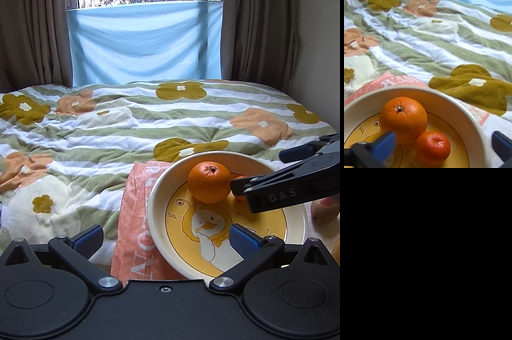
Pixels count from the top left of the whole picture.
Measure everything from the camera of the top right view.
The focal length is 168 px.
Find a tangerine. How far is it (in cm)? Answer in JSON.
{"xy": [433, 148], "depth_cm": 16.5}
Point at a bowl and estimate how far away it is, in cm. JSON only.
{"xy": [476, 126], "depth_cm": 18.1}
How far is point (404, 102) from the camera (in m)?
0.186
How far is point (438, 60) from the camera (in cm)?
63.0
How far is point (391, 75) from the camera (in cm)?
29.6
